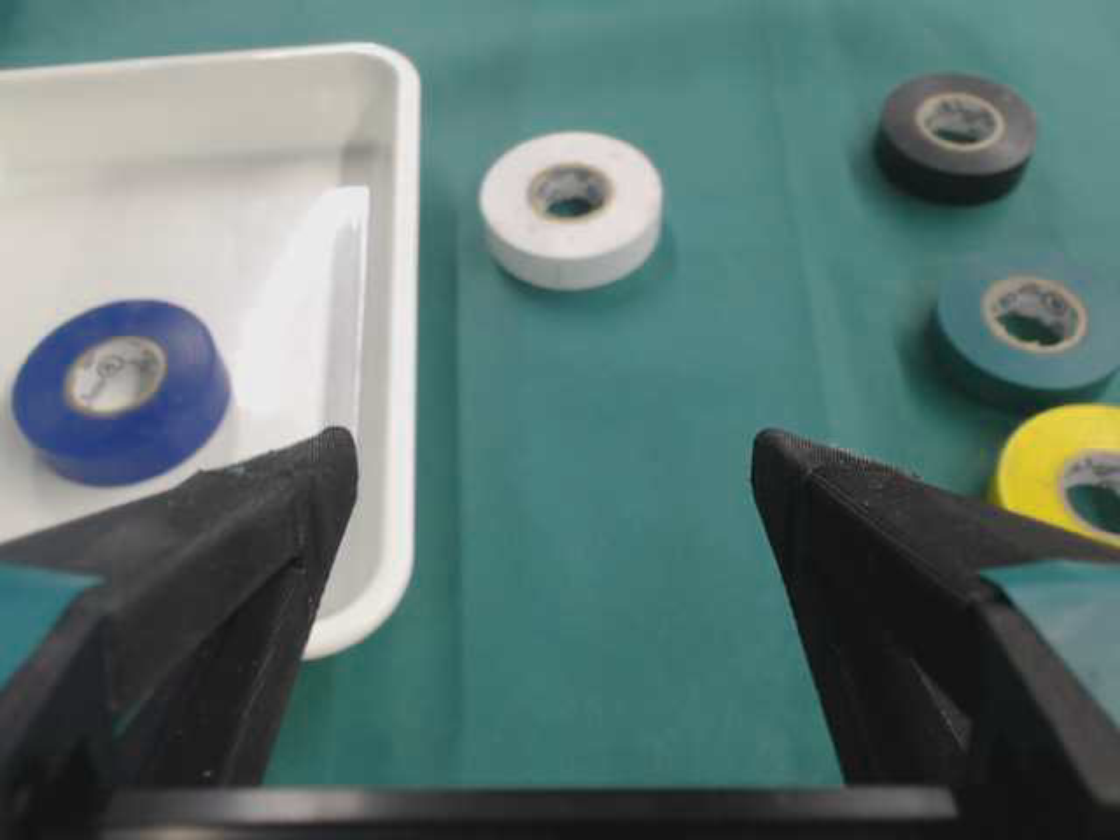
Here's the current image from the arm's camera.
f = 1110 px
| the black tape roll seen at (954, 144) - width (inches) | 2.6 |
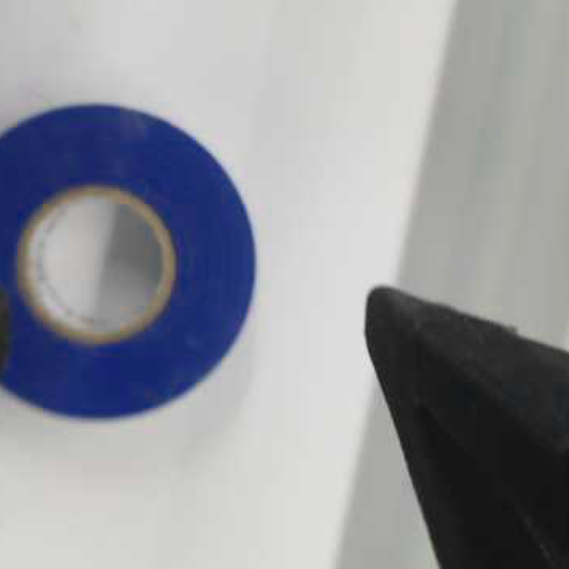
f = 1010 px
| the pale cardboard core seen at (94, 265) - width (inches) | 1.5 |
